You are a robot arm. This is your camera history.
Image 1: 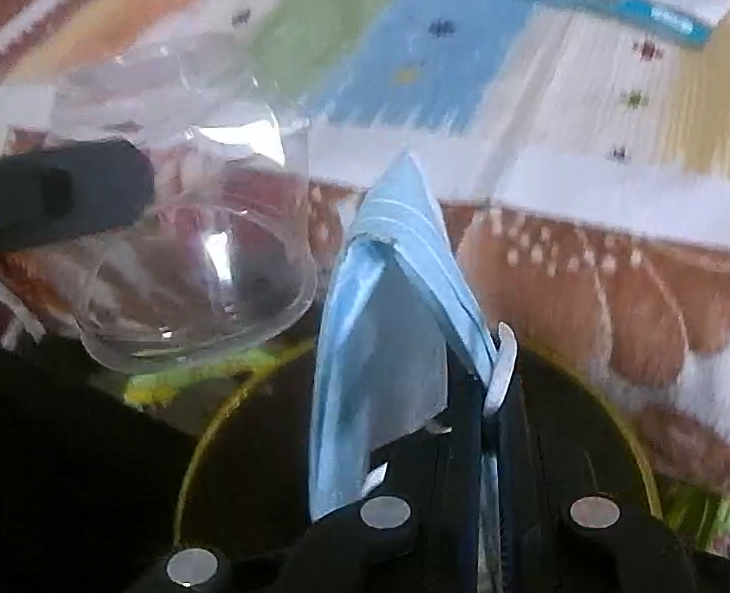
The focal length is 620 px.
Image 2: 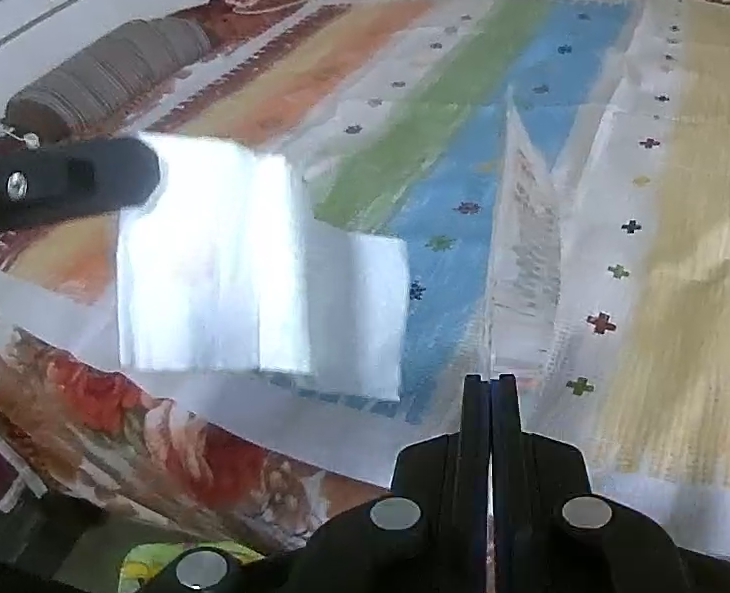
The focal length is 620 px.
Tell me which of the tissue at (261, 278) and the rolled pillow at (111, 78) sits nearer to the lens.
The tissue

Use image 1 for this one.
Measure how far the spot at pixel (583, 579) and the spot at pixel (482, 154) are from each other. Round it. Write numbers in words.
Eleven inches

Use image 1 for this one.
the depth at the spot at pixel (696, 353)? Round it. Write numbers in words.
Ten inches

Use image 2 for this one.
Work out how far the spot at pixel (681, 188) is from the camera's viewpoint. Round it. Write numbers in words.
Eighteen inches

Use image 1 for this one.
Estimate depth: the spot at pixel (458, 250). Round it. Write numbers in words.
Twelve inches

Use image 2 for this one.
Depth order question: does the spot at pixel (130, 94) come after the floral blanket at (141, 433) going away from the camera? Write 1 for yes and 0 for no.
1

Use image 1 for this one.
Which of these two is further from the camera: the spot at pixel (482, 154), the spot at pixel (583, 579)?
The spot at pixel (482, 154)

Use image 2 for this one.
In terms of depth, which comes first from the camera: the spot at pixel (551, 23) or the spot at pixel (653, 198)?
The spot at pixel (653, 198)

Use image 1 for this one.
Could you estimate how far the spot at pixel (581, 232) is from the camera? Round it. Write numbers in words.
Eleven inches

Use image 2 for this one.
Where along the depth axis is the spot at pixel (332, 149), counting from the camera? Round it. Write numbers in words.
Twenty-six inches

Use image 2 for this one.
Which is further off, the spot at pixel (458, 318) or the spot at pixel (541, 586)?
The spot at pixel (458, 318)

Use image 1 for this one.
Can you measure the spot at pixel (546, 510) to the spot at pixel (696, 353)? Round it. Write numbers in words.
Eight inches

